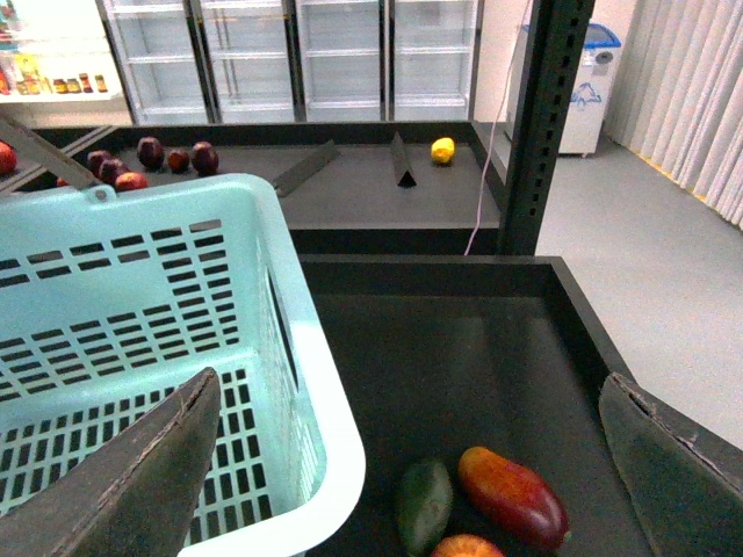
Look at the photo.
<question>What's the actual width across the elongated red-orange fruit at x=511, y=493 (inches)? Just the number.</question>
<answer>2.4</answer>
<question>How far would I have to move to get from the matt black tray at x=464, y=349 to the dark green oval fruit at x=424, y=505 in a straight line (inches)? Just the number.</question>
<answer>11.8</answer>
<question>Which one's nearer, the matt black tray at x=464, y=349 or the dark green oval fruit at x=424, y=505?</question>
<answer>dark green oval fruit</answer>
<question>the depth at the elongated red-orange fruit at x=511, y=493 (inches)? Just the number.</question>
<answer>18.3</answer>
